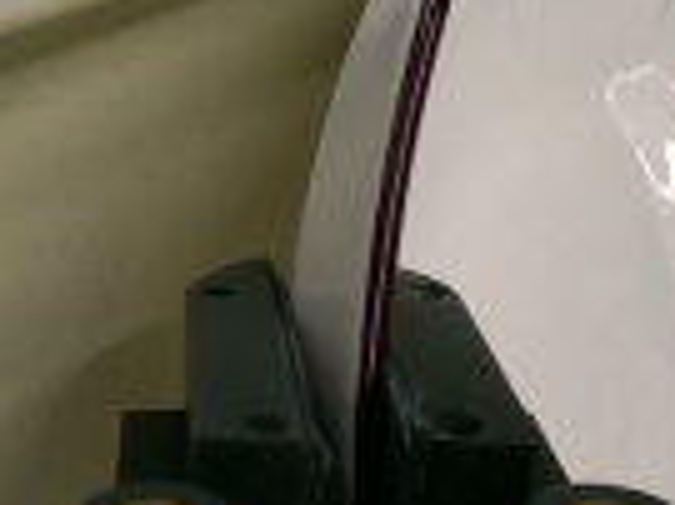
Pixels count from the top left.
Q1. What is the distance between the camera and pixel (467, 392)?
A1. 8.4 cm

Q2. Can you tell how far pixel (477, 362) is from the camera?
A2. 9.0 cm

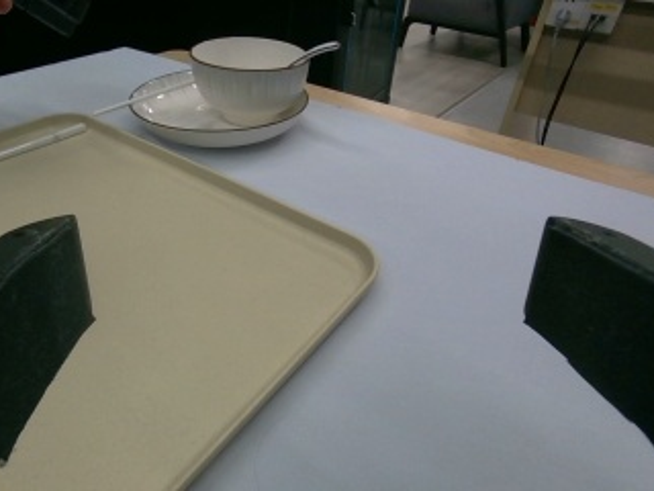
Q3. What is the distance between the camera and pixel (383, 31)?
A3. 192.9 cm

Q4. Can you tell how far pixel (21, 451) is from the camera?
A4. 18.3 cm

